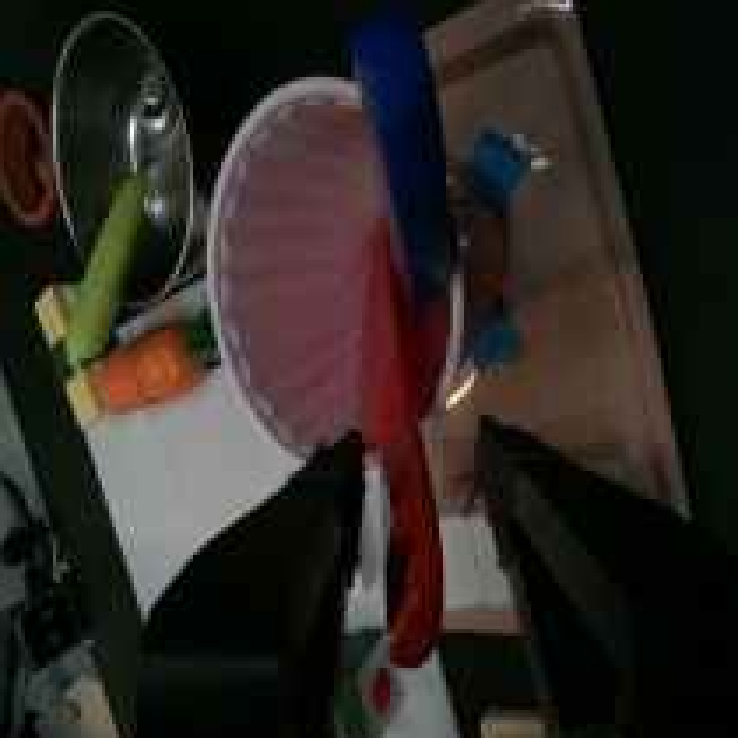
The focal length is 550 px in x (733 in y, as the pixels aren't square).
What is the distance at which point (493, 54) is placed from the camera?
0.808 feet

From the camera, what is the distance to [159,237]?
0.357 meters

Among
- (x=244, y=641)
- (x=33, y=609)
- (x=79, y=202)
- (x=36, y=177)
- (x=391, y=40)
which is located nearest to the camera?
(x=244, y=641)

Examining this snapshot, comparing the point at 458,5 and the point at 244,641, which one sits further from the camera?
the point at 458,5

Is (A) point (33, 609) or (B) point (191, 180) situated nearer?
(B) point (191, 180)

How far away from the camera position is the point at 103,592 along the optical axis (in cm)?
50.3

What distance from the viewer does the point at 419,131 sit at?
112mm

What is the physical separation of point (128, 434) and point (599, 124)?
0.369 meters

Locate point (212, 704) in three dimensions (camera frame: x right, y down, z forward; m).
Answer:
(-0.020, 0.032, 0.070)

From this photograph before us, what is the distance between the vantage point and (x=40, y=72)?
416mm

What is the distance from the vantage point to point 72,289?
0.401 metres

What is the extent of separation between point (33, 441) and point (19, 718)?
1.759 ft

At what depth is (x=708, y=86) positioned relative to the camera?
0.697 ft

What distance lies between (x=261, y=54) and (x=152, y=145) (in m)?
0.090

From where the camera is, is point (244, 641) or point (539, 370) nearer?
point (244, 641)

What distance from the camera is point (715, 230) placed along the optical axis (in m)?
0.219

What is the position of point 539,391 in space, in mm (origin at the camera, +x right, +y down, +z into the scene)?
(83, 8, 266)

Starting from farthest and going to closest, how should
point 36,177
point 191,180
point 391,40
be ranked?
point 36,177 > point 191,180 > point 391,40

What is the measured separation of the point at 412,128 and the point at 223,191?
0.335 feet

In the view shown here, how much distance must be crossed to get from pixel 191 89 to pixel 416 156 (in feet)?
0.742

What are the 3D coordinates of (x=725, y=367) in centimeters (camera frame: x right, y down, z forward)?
(15.1, -0.1, 22.5)

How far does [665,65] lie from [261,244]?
0.562ft

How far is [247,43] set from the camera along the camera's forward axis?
319 mm
